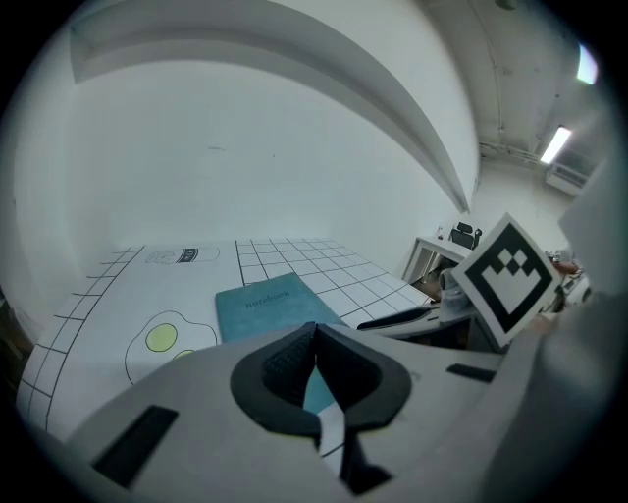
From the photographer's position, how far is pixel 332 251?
507mm

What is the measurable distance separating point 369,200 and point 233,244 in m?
0.663

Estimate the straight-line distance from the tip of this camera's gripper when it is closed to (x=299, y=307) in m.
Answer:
0.114

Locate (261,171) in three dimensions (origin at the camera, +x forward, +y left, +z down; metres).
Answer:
(0.422, 0.167, -0.253)

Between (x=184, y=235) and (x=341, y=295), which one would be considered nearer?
(x=341, y=295)

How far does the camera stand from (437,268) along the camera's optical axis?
2.488 m

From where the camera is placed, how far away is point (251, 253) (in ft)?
1.297

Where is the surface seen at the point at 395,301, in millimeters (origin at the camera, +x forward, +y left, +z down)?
(291, -178, 110)

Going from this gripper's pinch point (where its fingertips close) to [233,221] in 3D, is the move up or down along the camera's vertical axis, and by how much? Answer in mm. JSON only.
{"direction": "up", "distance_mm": 149}

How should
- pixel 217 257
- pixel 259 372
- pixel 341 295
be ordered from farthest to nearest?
pixel 217 257 → pixel 341 295 → pixel 259 372

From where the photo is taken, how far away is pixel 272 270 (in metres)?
0.335

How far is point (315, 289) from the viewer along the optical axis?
29.4 cm

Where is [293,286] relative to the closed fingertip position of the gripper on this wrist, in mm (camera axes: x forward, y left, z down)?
(150, 45, 10)

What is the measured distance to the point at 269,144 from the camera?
0.398 m

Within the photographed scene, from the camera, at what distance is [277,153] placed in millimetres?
422

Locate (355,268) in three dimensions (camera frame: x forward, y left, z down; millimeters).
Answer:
(414, -119, 51)

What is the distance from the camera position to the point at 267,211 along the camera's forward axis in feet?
1.595

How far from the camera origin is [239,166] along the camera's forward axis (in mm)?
382

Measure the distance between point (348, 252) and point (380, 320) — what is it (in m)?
0.372

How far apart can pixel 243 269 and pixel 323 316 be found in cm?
21.2

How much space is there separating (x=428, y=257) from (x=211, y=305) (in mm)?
2282

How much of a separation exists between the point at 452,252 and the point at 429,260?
2.894ft

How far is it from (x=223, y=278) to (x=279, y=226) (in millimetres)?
302

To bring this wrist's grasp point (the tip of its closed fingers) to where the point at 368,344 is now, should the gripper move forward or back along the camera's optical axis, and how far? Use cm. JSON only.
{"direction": "back", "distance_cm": 4.1}

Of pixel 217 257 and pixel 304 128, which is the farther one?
pixel 304 128

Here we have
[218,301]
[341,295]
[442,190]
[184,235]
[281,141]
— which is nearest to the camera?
[218,301]
